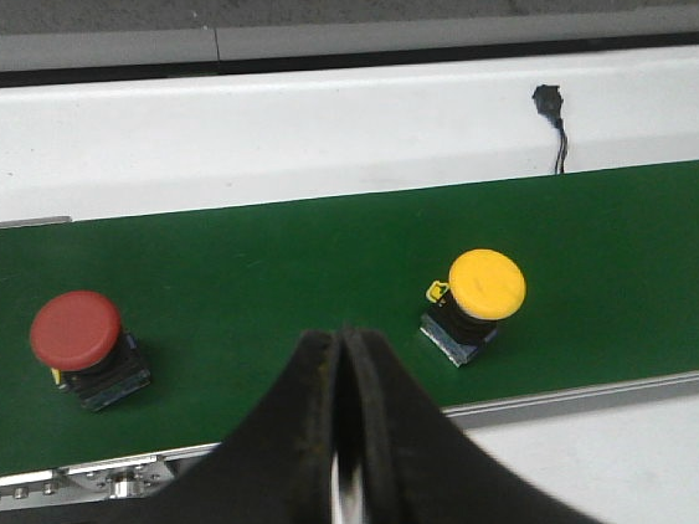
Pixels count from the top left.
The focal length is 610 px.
Input: The yellow button located at 486,282 narrower than 20 millimetres? True or false?
Output: False.
Input: Going by the photo, to move the red button located at 75,329 to where the yellow button located at 486,282 is, would you go right or left?
Output: Right.
